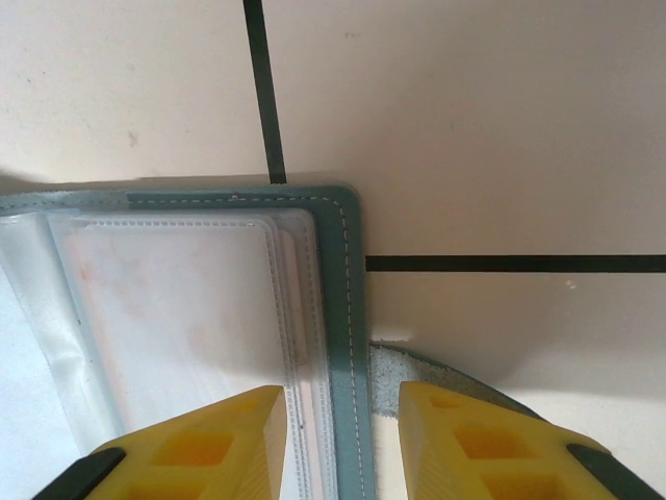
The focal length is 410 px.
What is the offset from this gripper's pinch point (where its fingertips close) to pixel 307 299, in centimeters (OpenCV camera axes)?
(-0.8, -2.4, 0.4)

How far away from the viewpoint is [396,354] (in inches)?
4.02

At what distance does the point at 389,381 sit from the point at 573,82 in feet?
0.25

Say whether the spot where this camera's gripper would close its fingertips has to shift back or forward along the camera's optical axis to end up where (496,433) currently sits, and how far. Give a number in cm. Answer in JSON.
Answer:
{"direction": "back", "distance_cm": 2.4}

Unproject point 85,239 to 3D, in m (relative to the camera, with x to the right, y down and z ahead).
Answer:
(-0.061, -0.004, 0.101)

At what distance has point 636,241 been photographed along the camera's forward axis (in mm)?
80

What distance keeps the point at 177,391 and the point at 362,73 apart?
9.5cm

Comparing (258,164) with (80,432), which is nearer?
(258,164)

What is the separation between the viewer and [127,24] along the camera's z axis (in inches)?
3.45

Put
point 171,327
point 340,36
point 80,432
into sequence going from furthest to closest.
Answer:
point 80,432
point 171,327
point 340,36

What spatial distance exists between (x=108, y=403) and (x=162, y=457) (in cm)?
7.4

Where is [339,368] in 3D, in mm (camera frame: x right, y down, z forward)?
(2, 29, 104)

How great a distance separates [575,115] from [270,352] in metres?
0.08

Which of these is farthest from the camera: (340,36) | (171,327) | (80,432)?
(80,432)

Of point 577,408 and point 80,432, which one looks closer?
point 577,408

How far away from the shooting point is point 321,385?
10.6cm

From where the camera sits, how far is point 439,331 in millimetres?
98

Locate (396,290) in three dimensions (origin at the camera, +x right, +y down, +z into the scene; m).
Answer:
(0.015, 0.008, 0.097)

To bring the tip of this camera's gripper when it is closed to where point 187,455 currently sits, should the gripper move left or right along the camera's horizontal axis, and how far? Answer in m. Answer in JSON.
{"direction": "left", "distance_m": 0.027}

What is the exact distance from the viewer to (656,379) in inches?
3.55

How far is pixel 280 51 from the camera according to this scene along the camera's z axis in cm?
8.3

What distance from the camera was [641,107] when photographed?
7.2cm

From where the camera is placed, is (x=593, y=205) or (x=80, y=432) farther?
(x=80, y=432)

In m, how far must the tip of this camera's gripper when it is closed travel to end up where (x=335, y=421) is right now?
0.02

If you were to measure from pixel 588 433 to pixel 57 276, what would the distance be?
141 mm

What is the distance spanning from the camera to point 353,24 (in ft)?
0.26
